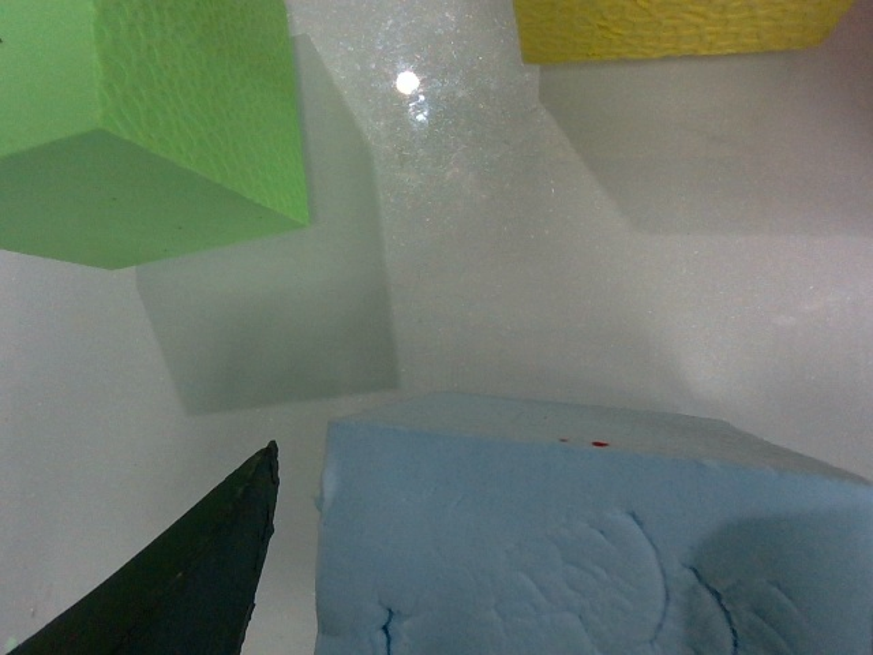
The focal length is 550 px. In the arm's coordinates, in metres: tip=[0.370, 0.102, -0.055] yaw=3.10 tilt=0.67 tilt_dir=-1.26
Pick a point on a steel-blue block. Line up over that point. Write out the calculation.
Steel-blue block: pixel (585, 545)
Where the gripper would land: (480, 455)
Error right in the picture: about 0.018 m
Error up in the picture: about -0.006 m
Picture right, in the arm's axes = (cos(yaw), sin(yaw)) = (cos(3.10), sin(3.10)) = (-0.999, 0.042)
Picture up, in the arm's axes = (-sin(yaw), cos(yaw)) = (-0.042, -0.999)
Move = error right * picture right + error up * picture up = 0.018 * (-0.999, 0.042) + (-0.006) * (-0.042, -0.999) = (-0.018, 0.007) m
Target = tip + move = (0.370, 0.102) + (-0.018, 0.007) = (0.352, 0.109) m
Distance to move = sqrt((-0.018)^2 + 0.007^2) = 0.019 m
Lined up before the move (within 0.02 m)? 0.019 < 0.02, so yes
